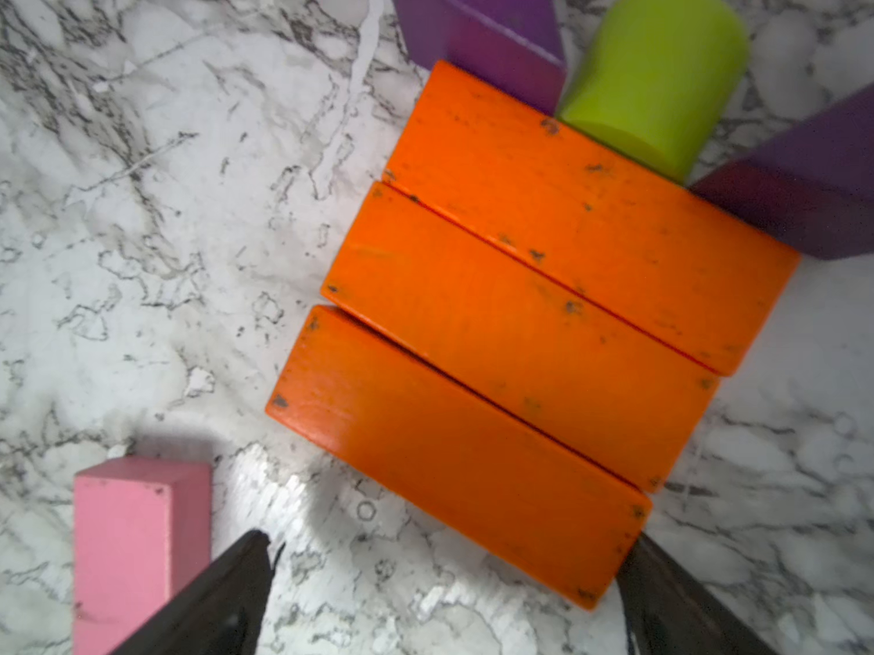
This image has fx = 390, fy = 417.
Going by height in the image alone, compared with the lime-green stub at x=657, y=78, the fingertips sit lower.
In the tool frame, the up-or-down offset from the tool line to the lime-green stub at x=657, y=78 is 97 mm up.
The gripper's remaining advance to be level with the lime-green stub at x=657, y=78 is 34 mm.
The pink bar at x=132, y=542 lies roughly 82 mm from the fingertips.
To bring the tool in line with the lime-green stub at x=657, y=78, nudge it right.
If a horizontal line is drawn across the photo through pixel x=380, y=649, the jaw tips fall above it.
